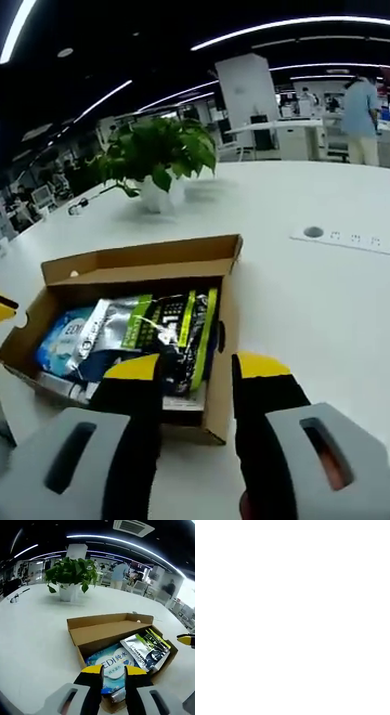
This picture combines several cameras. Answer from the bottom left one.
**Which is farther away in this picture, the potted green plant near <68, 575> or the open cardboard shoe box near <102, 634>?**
the potted green plant

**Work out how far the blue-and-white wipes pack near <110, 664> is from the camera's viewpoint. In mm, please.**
189 millimetres

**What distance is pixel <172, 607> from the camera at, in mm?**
3065 millimetres

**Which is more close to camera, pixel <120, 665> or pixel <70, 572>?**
pixel <120, 665>

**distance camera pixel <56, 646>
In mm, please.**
261 millimetres

